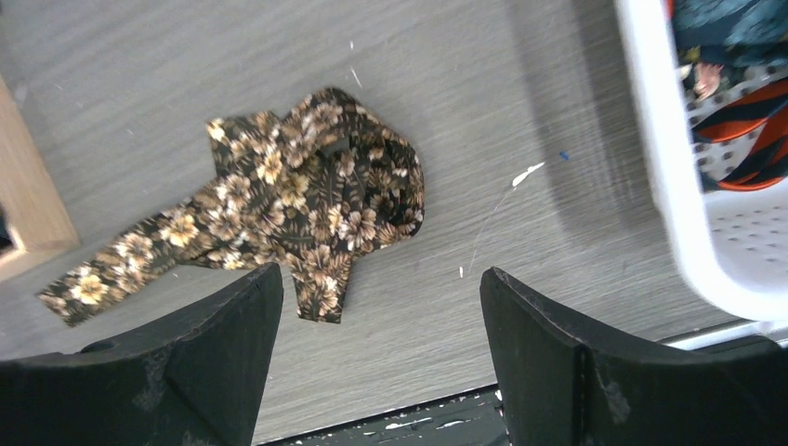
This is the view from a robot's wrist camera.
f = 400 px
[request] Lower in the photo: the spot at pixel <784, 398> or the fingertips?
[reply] the spot at pixel <784, 398>
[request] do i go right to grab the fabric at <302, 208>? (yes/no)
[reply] no
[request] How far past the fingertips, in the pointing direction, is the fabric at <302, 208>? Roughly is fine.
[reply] 12 centimeters
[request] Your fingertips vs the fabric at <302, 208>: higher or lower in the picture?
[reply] lower
